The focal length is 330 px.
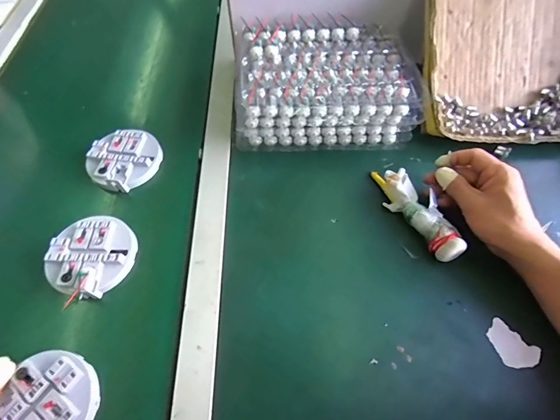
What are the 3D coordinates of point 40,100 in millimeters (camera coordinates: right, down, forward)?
(-476, -219, 656)

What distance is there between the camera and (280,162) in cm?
46.9

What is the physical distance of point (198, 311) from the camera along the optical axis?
1.245ft

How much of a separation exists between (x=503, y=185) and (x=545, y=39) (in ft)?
1.01

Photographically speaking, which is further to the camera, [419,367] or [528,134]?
[528,134]

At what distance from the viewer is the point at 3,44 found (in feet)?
2.10

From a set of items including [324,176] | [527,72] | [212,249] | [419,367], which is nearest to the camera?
[419,367]

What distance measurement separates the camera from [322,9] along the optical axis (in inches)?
20.10

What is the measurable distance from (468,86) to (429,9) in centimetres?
13.0

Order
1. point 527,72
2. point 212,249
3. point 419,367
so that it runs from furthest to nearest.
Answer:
point 527,72 → point 212,249 → point 419,367

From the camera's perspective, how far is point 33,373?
0.34 m

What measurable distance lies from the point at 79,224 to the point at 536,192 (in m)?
0.61

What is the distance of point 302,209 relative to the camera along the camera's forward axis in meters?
0.43

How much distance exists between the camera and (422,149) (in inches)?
19.25

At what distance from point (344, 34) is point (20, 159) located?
0.62 metres

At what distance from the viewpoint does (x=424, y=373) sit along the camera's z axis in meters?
0.35

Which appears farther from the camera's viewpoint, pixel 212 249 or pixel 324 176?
pixel 324 176

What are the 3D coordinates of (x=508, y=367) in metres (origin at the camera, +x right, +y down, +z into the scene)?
(0.242, 0.167, 0.350)

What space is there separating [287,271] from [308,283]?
28 mm

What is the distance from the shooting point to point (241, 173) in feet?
1.53

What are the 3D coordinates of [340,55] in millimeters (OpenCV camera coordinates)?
(89, -229, 489)

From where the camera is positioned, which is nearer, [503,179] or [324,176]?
[503,179]

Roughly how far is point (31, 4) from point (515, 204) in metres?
0.95
